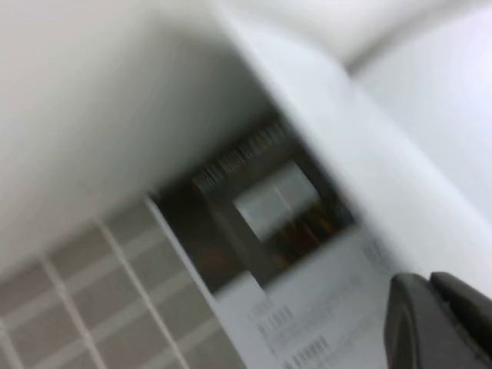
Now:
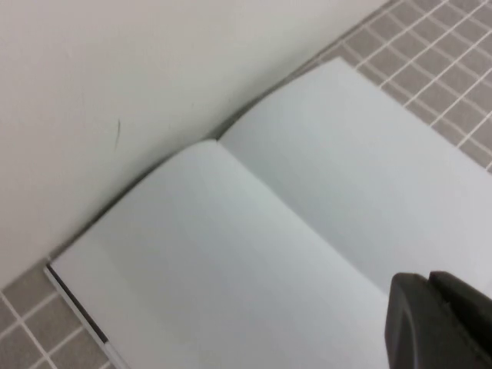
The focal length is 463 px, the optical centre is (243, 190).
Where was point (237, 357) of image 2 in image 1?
[342, 337]
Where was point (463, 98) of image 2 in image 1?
out of view
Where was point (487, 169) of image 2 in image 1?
out of view
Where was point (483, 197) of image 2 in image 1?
out of view
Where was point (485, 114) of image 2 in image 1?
out of view
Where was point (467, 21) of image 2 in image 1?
out of view
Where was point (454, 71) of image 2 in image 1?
out of view
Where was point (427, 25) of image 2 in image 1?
out of view
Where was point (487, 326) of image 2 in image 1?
on the gripper
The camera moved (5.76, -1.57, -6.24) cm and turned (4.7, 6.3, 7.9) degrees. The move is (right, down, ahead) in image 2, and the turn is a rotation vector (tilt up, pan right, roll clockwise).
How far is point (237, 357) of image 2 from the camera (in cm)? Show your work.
Same point in image 1: (342, 337)
Lens distortion: small
Without the rotation = (342, 337) rotated by (-4.7, -6.3, -7.9) degrees = (314, 365)
Disparity in x = 314 − 237 = 77 px
Pixels from centre = 314 − 243 = 71 px
Depth = (focal length × move right − pixels from centre × move ahead) / disparity = (463 × 5.76 − 71 × (-6.24)) / 77 = (2666.88 − (-443.04)) / 77 = 3109.92 / 77 = 40.4 cm
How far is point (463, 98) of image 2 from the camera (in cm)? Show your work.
Same point in image 1: out of view, so can't triangulate
Estimated depth ≈ 59.9 cm
